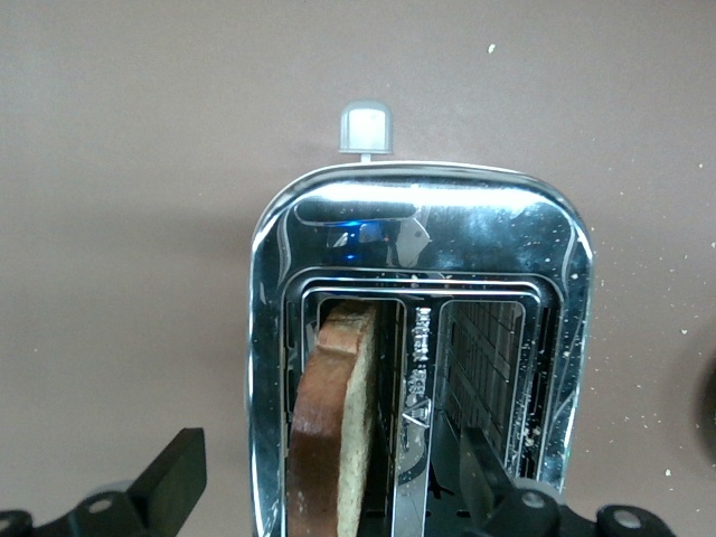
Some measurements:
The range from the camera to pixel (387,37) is 12.9 in.
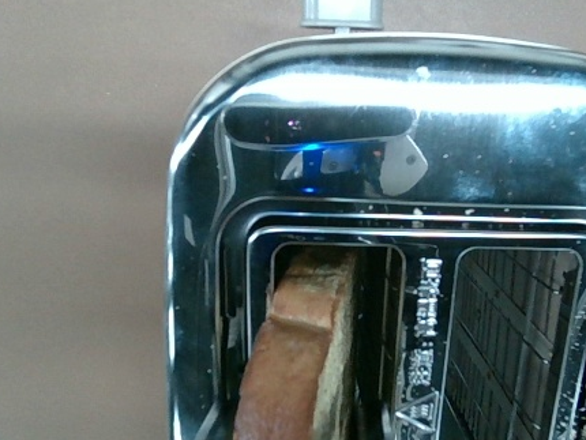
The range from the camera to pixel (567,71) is 5.2 in.
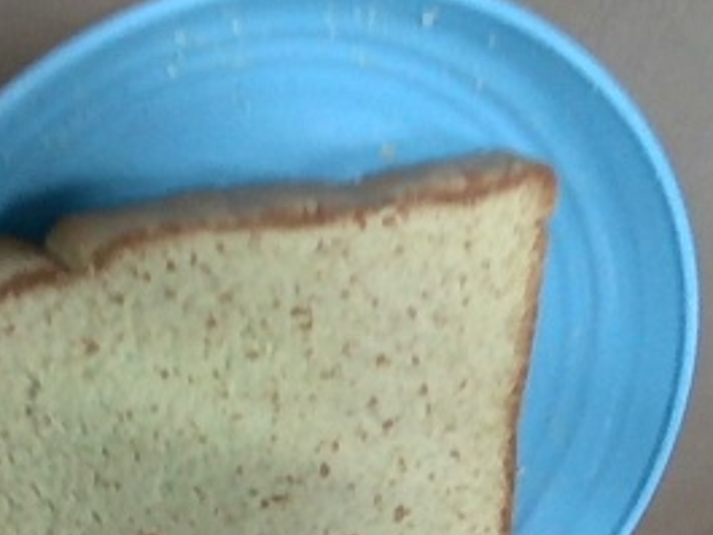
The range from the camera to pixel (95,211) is 8.3 in.
